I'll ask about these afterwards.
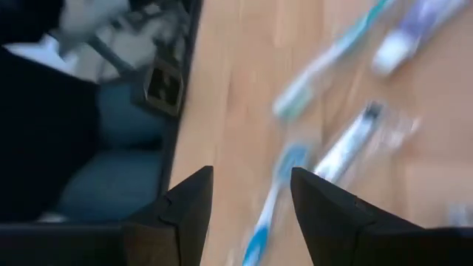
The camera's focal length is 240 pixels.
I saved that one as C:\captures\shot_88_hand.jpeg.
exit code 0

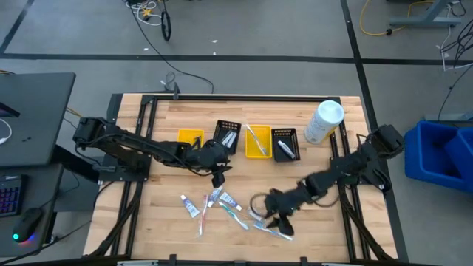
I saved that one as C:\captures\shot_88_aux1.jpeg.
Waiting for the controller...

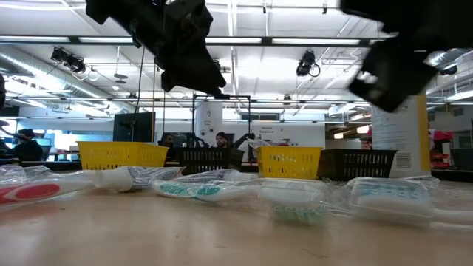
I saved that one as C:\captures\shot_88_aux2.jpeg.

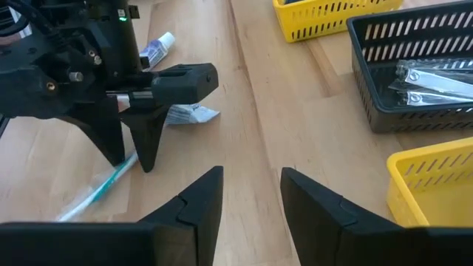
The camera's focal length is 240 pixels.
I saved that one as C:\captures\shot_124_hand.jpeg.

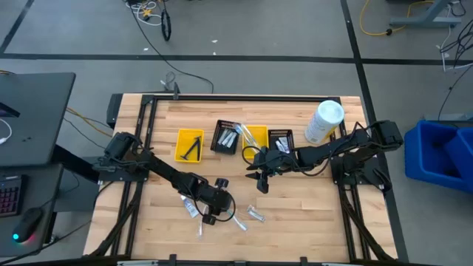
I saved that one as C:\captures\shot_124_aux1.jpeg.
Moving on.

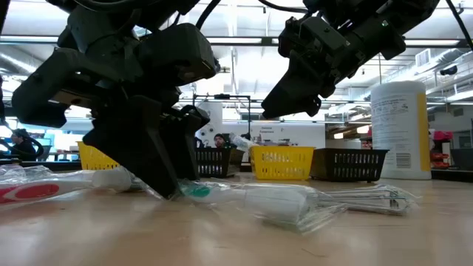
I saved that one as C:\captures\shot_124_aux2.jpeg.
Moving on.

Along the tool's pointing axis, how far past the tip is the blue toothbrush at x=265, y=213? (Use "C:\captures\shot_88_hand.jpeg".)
roughly 0.060 m
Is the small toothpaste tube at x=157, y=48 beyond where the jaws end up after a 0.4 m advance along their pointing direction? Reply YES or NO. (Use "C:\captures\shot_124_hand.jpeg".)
NO
